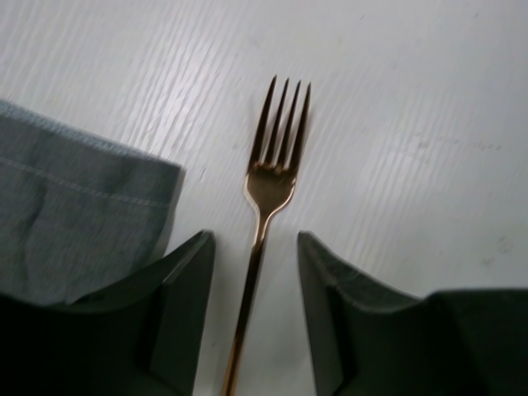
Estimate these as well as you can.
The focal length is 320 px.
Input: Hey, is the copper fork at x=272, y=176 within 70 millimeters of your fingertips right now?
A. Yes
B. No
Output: A
